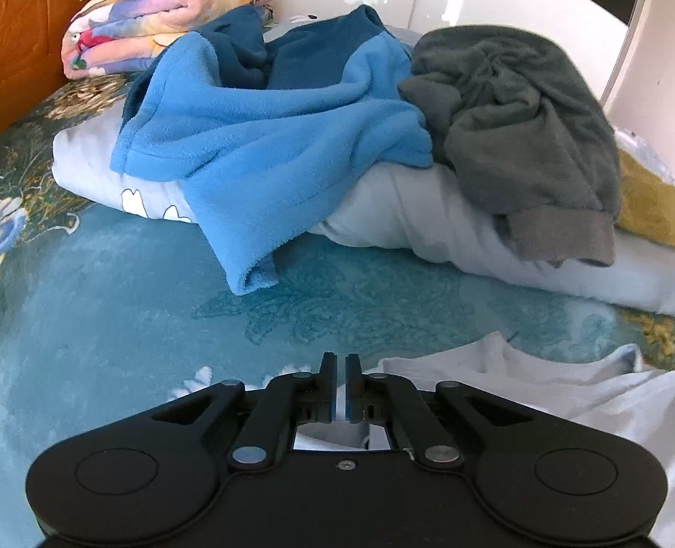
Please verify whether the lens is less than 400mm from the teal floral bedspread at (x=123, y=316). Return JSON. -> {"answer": true}
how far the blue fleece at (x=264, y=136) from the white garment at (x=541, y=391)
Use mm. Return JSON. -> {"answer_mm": 256}
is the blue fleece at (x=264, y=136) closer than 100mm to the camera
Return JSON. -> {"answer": false}
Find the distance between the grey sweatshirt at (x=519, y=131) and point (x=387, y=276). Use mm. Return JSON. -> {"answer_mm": 157}
